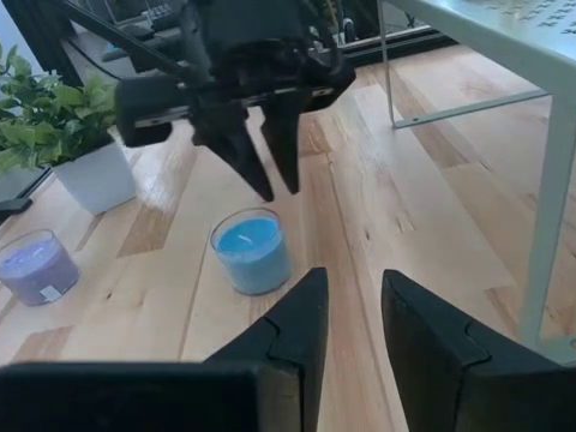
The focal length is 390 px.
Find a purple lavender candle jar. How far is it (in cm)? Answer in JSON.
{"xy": [31, 264], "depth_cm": 31.7}
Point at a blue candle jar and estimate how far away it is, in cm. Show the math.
Position in the image: (247, 235)
Edge pixels: (238, 213), (266, 292)
Size in the image = √((266 - 238)² + (292 - 213)²) = 84 px
Actual size ≈ 6.6 cm
Distance from the camera = focal length · actual size / size in the image = 390 · 6.6 / 84 = 30.6 cm
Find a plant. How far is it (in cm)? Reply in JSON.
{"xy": [55, 118], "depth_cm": 36.1}
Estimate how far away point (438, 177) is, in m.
0.36
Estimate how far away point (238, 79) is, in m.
0.27
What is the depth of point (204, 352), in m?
0.25
